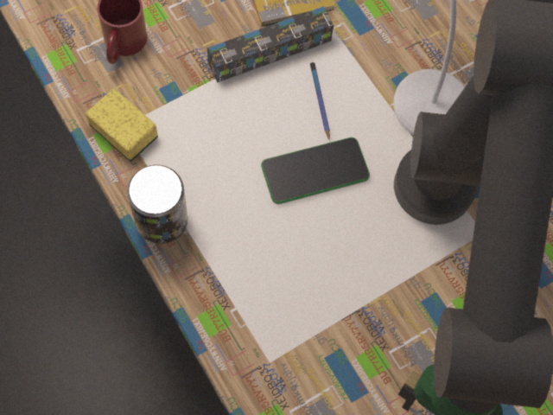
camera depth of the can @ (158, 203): 1.21 meters
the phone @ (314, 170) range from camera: 1.35 meters
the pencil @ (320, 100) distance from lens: 1.39 meters
